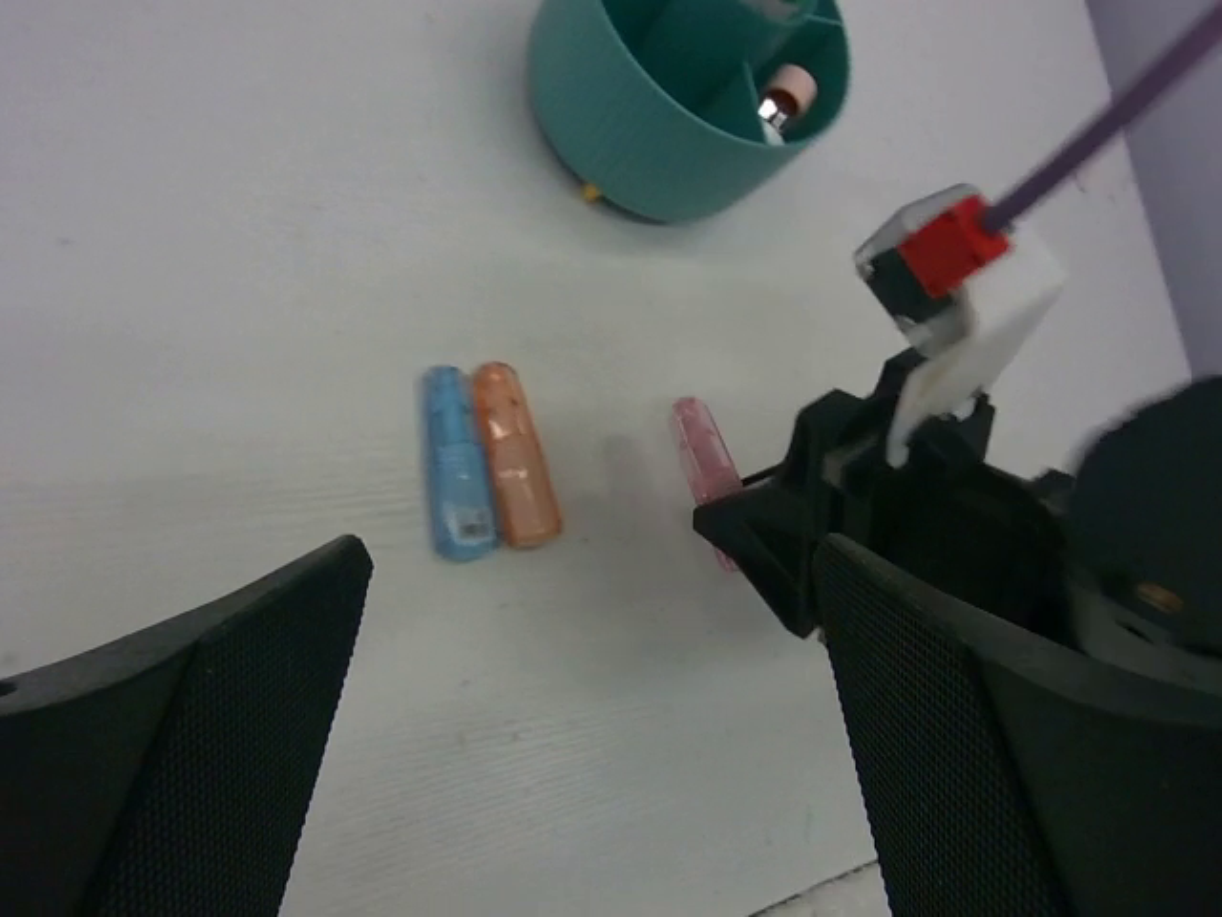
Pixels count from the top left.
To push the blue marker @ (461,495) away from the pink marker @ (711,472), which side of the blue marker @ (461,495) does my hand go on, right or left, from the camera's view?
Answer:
Right.
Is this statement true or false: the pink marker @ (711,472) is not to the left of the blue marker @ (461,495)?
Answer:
True.
